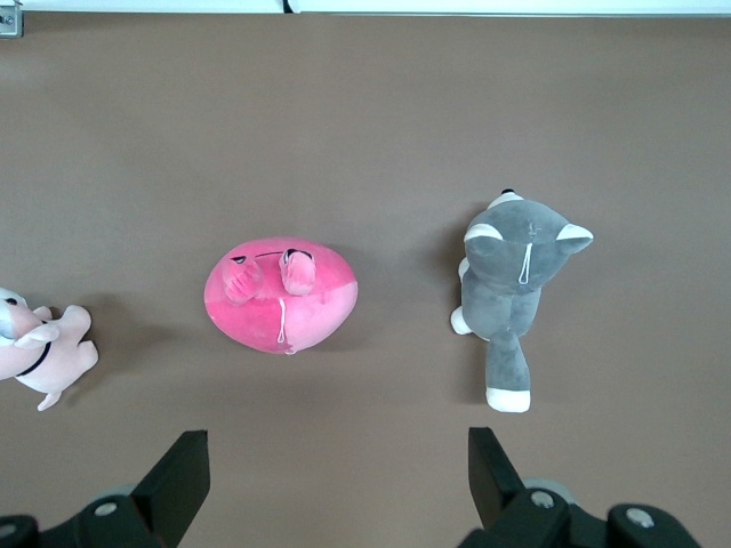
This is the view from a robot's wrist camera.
> For alignment with the pink toy seen at x=280, y=293, would you move the gripper left or right? Tell me briefly.
Left!
> How far above or below the gripper's pointing line does the pink toy seen at x=280, y=293 sit in the in-hand camera? Answer in a sentence.
Shift 0.2 cm up to line up.
> how far in front of the tool tip is the pink toy seen at x=280, y=293, along the approach
Tell me briefly.
The pink toy seen at x=280, y=293: 32.7 cm.
